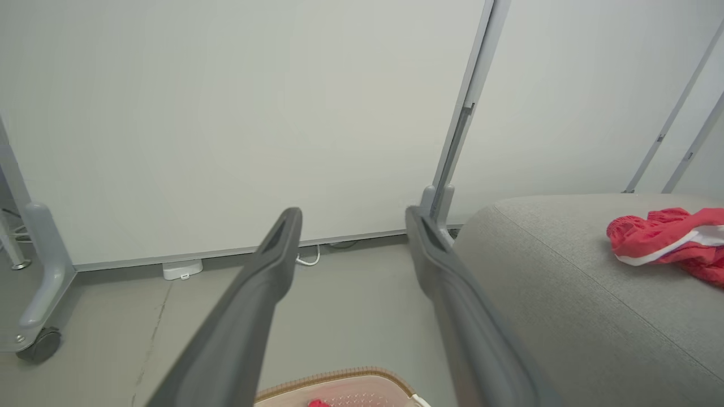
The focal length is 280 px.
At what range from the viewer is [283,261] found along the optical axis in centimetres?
8.1

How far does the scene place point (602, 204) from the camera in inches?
23.99

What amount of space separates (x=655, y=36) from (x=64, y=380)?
6.074 feet

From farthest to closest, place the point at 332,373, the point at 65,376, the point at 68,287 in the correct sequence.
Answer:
the point at 68,287, the point at 65,376, the point at 332,373

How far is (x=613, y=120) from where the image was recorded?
1.025 metres

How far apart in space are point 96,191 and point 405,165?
731 millimetres

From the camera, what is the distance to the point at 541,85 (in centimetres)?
82.9

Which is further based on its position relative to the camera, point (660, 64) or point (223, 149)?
point (660, 64)

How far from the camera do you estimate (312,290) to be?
2.439 ft

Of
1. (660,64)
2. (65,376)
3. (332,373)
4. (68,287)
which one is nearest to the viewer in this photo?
(332,373)

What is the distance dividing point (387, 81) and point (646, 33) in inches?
37.71

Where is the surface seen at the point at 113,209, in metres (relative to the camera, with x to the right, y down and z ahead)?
(-0.536, 0.031, 0.578)

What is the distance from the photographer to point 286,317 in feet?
2.160

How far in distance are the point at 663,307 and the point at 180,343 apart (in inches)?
32.67

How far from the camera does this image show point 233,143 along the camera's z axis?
0.606m

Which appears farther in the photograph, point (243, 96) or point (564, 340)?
point (243, 96)

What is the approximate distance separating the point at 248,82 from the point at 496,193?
34.91 inches

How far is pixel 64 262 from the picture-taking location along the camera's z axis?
57.9 cm

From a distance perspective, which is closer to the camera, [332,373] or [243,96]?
[332,373]

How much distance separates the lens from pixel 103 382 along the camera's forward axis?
47.4 cm

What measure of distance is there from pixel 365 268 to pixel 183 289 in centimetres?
49.2

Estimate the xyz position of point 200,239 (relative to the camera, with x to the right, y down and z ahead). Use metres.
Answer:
(-0.403, 0.112, 0.685)

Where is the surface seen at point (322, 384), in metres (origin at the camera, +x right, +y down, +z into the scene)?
(-0.057, 0.283, 0.403)
